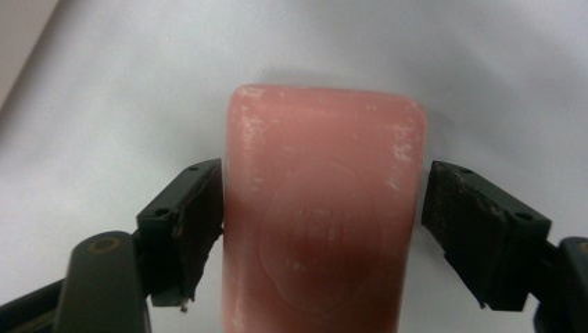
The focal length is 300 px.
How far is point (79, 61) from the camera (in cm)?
9.9
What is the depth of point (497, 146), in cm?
10.5
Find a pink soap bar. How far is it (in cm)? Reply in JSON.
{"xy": [325, 143], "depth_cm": 6.4}
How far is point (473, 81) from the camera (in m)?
0.101
